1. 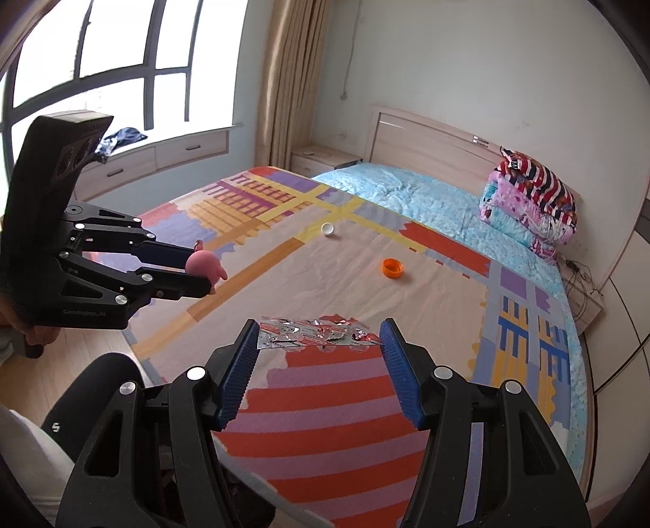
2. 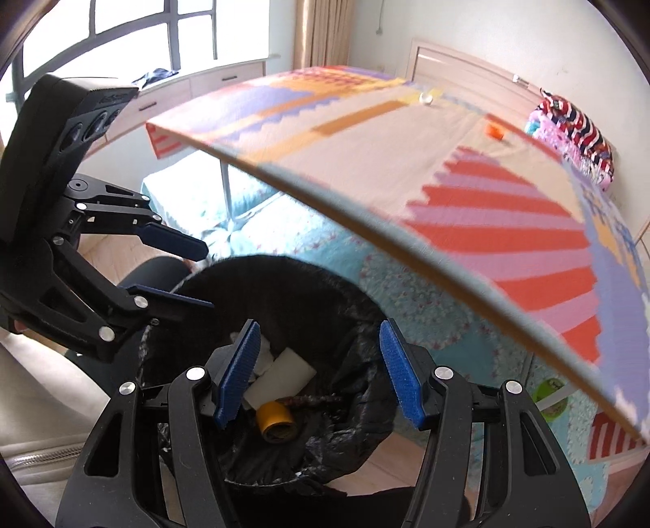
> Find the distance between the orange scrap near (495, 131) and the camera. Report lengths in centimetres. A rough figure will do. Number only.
26
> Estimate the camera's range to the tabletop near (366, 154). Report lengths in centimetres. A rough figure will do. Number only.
19
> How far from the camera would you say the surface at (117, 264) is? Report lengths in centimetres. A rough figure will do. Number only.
95
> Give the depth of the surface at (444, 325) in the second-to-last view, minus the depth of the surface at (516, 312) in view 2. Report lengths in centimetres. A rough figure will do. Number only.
18
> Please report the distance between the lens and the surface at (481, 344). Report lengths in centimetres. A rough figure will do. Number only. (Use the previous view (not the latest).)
26
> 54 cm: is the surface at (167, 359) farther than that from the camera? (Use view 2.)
no
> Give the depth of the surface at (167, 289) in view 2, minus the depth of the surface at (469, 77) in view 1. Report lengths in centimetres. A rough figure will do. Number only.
-84
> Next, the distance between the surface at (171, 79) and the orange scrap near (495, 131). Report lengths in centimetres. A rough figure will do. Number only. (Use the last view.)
151
